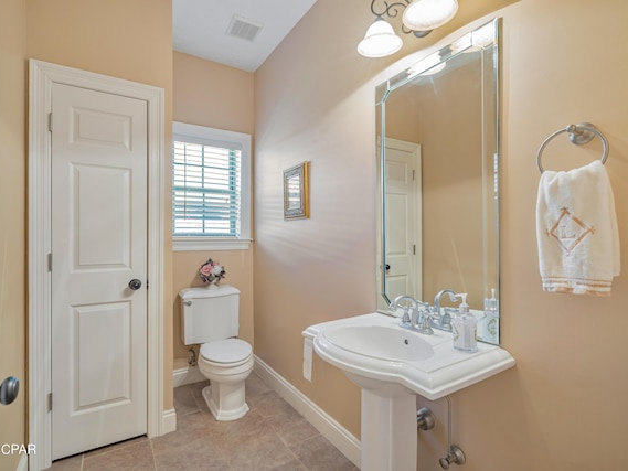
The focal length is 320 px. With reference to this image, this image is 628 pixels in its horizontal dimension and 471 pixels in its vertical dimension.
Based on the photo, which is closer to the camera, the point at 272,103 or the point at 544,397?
the point at 544,397

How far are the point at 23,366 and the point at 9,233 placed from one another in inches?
28.8

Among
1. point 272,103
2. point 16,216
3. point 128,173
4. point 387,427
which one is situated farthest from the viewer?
point 272,103

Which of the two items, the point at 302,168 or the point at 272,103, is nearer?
the point at 302,168

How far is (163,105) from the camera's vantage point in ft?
6.81

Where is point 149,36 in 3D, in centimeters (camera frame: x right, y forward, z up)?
(-105, 205, 127)

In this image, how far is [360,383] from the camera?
1.19m

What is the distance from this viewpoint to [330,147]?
80.7 inches

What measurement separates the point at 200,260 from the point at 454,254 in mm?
2152

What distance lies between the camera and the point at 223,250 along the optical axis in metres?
2.94

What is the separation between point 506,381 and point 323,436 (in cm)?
131

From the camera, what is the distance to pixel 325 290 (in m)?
2.12

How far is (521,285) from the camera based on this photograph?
1133 mm

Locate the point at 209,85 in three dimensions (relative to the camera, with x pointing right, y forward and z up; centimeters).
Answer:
(-94, 288, 135)

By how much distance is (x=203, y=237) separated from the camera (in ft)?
9.28

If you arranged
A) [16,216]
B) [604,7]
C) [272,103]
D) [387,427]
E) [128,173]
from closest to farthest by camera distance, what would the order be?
1. [604,7]
2. [387,427]
3. [16,216]
4. [128,173]
5. [272,103]

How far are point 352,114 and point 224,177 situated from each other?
1575mm

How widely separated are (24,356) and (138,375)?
584 mm

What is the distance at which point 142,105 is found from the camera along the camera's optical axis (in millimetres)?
2012

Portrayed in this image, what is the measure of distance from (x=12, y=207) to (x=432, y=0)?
2061 mm

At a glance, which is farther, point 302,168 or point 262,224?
point 262,224

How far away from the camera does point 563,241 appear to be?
948mm

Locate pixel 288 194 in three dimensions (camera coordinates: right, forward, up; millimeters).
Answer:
(-200, 2500, 317)
